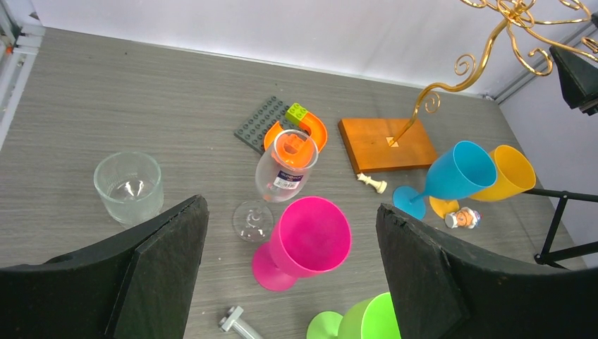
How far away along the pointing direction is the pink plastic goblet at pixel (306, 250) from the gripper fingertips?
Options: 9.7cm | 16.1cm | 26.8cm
9.7cm
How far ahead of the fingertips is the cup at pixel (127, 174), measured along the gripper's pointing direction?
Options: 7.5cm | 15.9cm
15.9cm
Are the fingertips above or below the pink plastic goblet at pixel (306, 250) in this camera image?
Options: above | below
above
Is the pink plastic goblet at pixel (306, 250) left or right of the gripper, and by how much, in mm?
13mm right
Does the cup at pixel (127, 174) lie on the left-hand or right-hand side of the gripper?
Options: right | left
left
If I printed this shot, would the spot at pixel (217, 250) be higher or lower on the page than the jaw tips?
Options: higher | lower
lower
